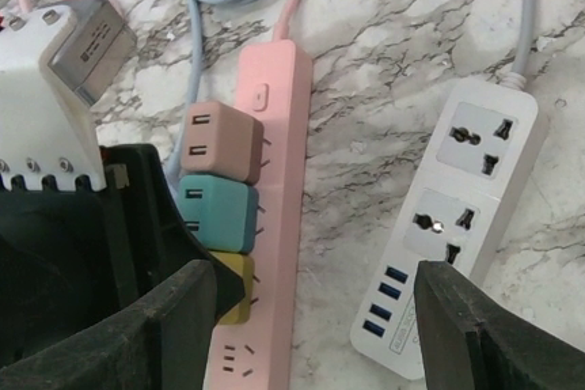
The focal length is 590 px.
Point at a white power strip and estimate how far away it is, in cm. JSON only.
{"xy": [456, 211], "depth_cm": 30.4}
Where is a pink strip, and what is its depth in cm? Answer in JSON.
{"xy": [261, 347], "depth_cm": 34.7}
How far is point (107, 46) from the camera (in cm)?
22.8
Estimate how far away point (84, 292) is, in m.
0.227
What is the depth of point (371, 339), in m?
0.314
